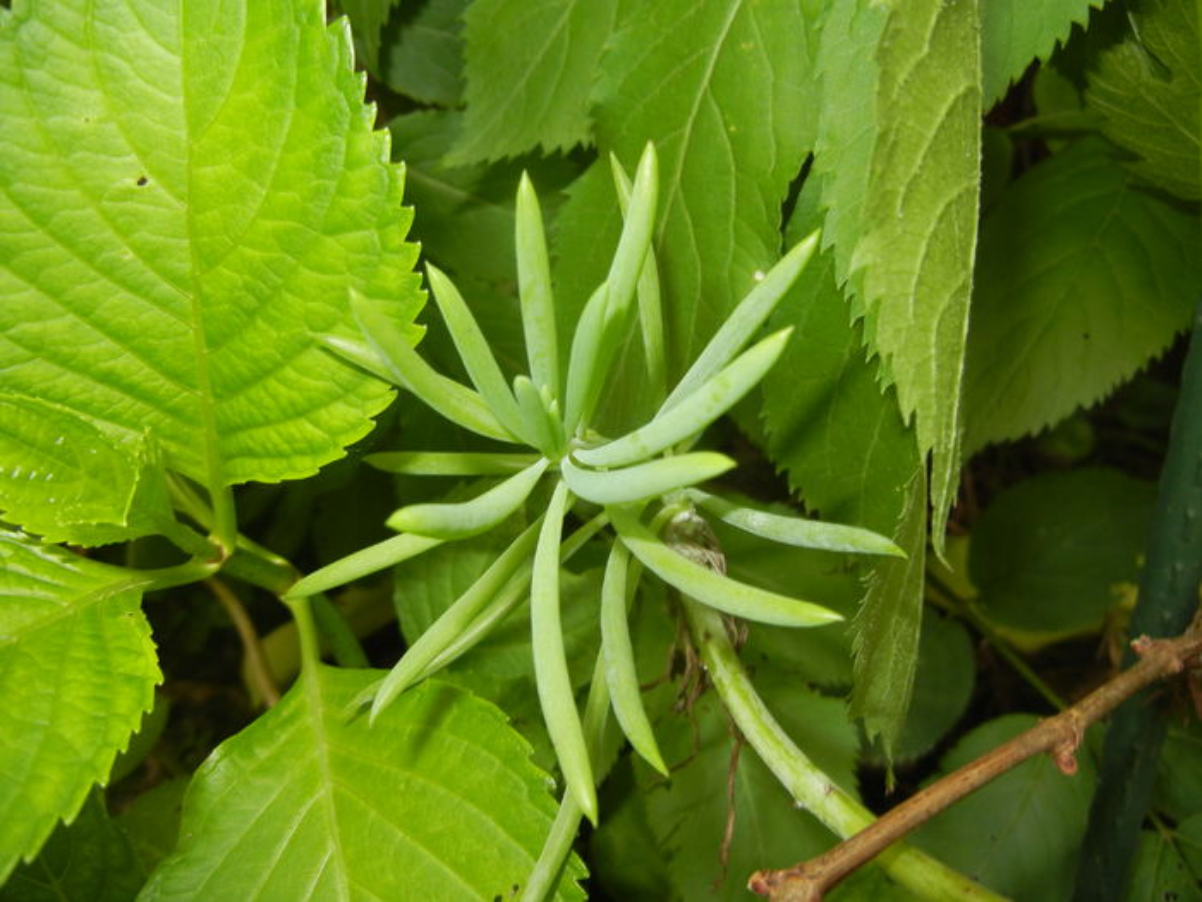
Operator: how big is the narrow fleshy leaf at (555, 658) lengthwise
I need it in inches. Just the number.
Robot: 1.9
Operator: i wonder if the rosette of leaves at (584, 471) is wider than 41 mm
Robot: Yes.
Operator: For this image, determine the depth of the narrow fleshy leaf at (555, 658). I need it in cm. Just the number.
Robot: 24.1
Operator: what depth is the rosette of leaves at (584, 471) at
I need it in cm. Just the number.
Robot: 24.4
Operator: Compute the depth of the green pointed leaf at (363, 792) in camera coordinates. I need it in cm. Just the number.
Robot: 27.7
